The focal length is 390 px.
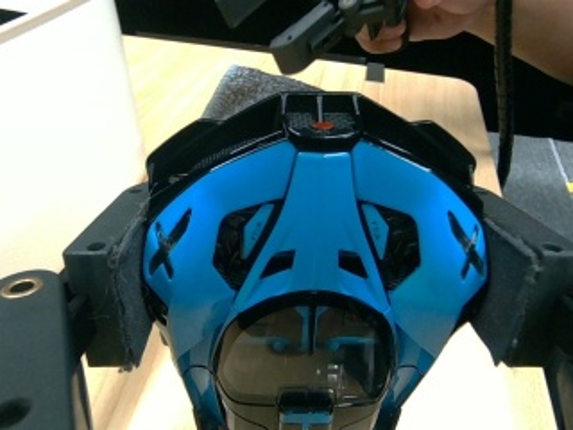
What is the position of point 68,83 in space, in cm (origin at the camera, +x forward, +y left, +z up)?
(20.4, 11.7, 7.1)

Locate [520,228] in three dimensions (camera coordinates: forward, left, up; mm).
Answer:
(83, -49, -3)

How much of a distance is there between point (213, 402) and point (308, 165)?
6.0cm

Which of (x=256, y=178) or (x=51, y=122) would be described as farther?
(x=51, y=122)

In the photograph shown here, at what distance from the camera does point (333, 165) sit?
0.071 m

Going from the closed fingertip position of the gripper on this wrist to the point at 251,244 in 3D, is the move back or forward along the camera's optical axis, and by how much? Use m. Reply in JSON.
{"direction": "back", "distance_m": 0.033}

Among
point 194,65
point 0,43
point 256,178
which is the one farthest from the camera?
point 194,65

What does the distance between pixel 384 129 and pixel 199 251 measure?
4.3cm

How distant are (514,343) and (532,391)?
0.553 ft

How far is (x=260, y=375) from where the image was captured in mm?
83

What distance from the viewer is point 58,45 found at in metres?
0.190

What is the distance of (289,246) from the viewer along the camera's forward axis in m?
0.074

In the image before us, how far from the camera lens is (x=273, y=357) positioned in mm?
81

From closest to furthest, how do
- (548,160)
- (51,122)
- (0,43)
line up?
1. (0,43)
2. (51,122)
3. (548,160)

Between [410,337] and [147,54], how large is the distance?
501mm

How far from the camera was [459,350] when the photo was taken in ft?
0.736

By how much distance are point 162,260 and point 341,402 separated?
1.95 inches

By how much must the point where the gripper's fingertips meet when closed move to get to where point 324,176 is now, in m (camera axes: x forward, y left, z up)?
(-0.037, -0.005, 0.002)

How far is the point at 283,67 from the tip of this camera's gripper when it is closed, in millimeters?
135

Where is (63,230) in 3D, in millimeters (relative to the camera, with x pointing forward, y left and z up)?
(236, 139, -9)

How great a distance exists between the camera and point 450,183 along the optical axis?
0.078 m

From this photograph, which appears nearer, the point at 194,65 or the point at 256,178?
the point at 256,178

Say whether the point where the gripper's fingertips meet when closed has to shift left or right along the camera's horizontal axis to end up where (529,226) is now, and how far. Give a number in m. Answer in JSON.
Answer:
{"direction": "right", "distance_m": 0.050}

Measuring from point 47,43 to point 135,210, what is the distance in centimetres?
15.0

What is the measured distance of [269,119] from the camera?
0.077m

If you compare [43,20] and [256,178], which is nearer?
[256,178]

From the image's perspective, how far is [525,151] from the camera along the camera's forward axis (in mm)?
1525
